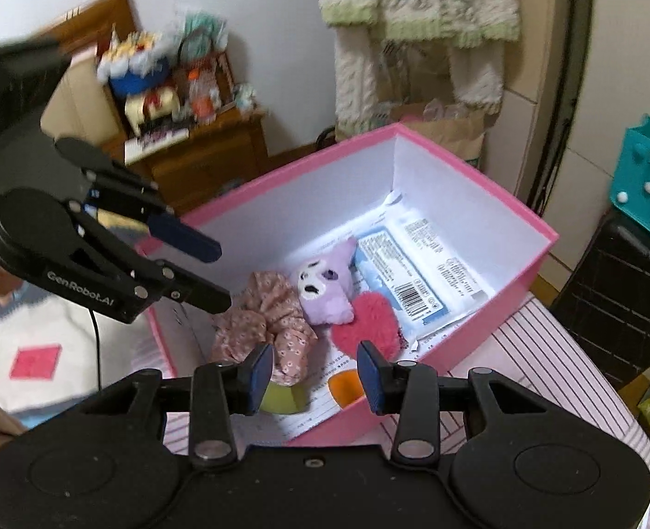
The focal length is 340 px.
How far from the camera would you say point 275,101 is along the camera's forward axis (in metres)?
1.36

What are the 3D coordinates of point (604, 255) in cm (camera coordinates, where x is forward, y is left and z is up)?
(59.8, -64.8, 2.5)

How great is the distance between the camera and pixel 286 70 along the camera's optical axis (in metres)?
1.28

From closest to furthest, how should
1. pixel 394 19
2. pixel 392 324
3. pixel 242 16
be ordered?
pixel 392 324
pixel 394 19
pixel 242 16

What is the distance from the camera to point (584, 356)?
266 mm

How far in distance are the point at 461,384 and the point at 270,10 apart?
1.44 metres

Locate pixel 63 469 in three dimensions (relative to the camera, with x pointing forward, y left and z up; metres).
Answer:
(0.038, 0.044, -0.035)

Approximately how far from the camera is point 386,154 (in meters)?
0.37

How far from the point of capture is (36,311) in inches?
25.91

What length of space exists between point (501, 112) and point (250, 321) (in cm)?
116.7

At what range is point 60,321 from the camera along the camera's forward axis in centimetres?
63.4

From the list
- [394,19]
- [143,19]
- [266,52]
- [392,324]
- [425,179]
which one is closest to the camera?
[392,324]

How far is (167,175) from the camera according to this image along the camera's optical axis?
100.2 cm

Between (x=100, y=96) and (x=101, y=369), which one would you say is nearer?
(x=101, y=369)

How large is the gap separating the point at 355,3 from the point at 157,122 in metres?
0.73

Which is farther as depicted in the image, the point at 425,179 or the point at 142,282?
the point at 425,179

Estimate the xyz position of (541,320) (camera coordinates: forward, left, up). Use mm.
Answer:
(299, -223, -56)

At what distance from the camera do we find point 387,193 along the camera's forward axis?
1.355ft

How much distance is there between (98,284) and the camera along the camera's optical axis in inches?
4.97

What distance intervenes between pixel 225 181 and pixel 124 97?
1.599 feet

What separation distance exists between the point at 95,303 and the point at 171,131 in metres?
1.01

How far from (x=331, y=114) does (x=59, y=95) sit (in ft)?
3.90

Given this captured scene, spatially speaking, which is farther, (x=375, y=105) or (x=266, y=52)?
(x=266, y=52)
